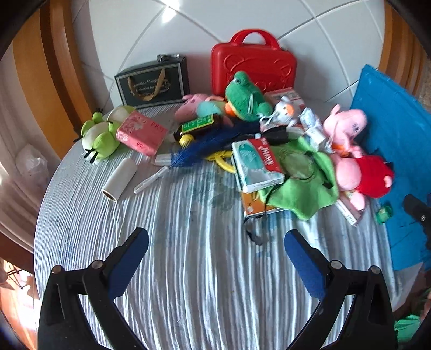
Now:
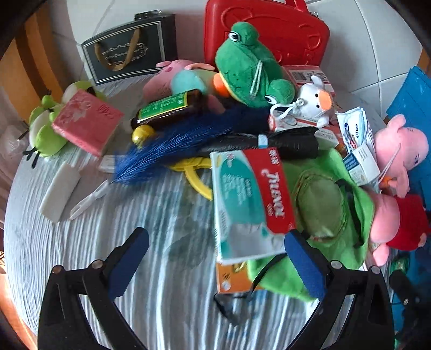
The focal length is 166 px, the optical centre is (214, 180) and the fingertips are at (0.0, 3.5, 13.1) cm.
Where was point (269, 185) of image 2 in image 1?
[263, 153]
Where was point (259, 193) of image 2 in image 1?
[259, 156]
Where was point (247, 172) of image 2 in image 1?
[251, 148]
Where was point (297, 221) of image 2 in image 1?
[282, 169]
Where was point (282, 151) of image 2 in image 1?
[269, 140]
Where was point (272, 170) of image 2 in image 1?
[264, 146]
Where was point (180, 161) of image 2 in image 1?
[212, 154]
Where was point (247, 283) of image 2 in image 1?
[262, 205]
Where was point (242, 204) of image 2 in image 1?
[251, 161]
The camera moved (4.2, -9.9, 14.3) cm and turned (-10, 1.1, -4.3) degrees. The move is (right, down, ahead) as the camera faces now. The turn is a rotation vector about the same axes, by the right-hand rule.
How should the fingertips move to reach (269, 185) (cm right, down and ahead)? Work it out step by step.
In image 1: (263, 153)
Lens distortion: small
Without the rotation = (263, 153) rotated by (10, -1.1, 4.3) degrees = (265, 126)
Shift in y = 126 − 185 = -59 px
Pixels from centre = 126 − 180 = -54 px
Depth = (focal length × move down − pixels from centre × move ahead) ÷ shift = (166 × (-9.9) − (-54) × 14.3) ÷ (-59) = (-1643.4 − (-772.2)) ÷ (-59) = -871.2 ÷ (-59) = 14.8 cm
Right of the camera ≈ 5.1 cm
Down from the camera ≈ 0.5 cm
From the fingertips = (right, down, depth) − fingertips = (5.1, 0.5, 14.8) − (0.0, 3.5, 13.1) = (5.1, -3.0, 1.7) cm
If I closed now, would that point be between the fingertips? no
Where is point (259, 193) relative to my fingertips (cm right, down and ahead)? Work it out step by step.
In image 1: (259, 156)
Lens distortion: small
Without the rotation = (259, 156) rotated by (10, -1.1, 4.3) degrees = (260, 129)
Shift in y = 129 − 193 = -64 px
Pixels from centre = 129 − 180 = -51 px
Depth = (focal length × move down − pixels from centre × move ahead) ÷ shift = (166 × (-9.9) − (-51) × 14.3) ÷ (-64) = (-1643.4 − (-729.3)) ÷ (-64) = -914.1 ÷ (-64) = 14.3 cm
Right of the camera = (x − centre x) × depth ÷ focal length = (259 − 214) × 14.3 ÷ 166 = 3.9 cm
Down from the camera = (y − centre y) × depth ÷ focal length = (193 − 180) × 14.3 ÷ 166 = 1.1 cm
From the fingertips = (right, down, depth) − fingertips = (3.9, 1.1, 14.3) − (0.0, 3.5, 13.1) = (3.9, -2.4, 1.2) cm
If I closed now, would that point be between the fingertips? no
